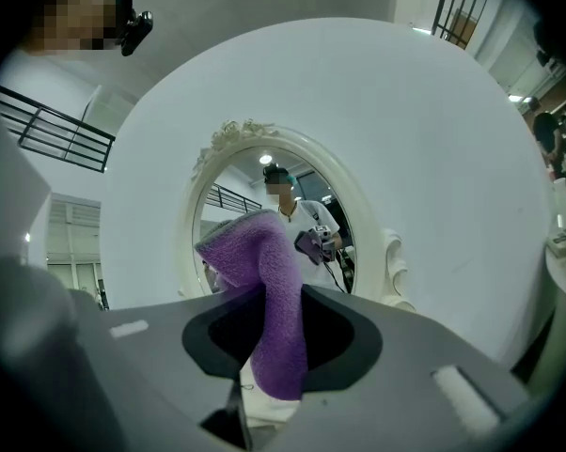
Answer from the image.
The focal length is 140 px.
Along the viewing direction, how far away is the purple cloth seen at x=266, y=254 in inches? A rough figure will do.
4
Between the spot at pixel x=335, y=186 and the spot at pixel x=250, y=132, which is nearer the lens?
spot at pixel x=335, y=186
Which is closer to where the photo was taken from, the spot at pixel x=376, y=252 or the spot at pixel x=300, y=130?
spot at pixel x=376, y=252
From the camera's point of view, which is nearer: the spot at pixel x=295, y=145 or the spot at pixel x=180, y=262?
spot at pixel x=295, y=145
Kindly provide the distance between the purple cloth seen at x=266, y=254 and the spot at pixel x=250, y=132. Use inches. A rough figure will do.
14
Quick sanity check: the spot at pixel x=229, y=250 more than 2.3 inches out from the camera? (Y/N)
Y.
